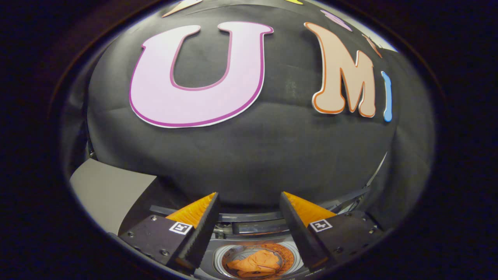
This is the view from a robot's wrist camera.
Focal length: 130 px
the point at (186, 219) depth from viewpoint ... 3 inches.
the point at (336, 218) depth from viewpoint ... 3 inches.
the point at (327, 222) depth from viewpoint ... 3 inches.
